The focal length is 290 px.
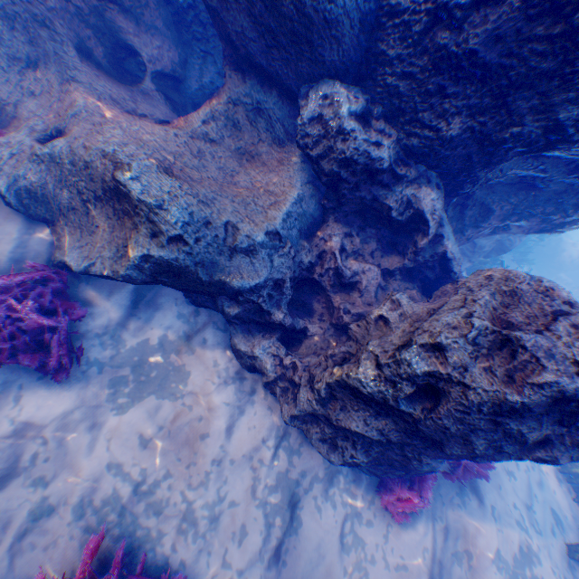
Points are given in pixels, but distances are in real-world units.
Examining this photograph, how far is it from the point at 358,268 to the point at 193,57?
5.18 meters

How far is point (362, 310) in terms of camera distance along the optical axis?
4410mm

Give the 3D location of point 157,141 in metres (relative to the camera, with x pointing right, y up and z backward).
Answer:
(-1.90, 2.14, -4.19)

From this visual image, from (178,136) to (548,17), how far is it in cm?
442

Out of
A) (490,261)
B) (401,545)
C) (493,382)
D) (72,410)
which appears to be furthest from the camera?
(490,261)

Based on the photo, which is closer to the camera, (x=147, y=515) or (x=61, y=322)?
(x=147, y=515)

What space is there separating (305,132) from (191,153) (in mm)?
1742

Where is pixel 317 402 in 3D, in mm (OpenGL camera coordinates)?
(355, -1449, -3725)

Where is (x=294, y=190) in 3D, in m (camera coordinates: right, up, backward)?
(0.08, 1.52, -4.44)

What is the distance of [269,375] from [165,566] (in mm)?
2459

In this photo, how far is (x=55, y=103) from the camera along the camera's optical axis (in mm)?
4562

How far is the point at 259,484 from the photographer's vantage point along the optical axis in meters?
4.13

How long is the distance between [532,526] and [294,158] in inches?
333

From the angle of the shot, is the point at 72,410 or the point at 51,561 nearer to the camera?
the point at 51,561

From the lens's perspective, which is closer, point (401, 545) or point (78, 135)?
point (78, 135)

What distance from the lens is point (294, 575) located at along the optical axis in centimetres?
389

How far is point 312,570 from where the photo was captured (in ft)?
13.1

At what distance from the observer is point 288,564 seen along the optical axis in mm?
3914

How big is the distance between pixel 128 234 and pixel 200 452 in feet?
10.3

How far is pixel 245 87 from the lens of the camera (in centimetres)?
443

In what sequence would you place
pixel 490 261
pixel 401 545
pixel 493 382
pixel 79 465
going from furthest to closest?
pixel 490 261 → pixel 401 545 → pixel 79 465 → pixel 493 382

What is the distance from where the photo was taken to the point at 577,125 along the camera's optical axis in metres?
2.98

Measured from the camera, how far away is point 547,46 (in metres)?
2.74
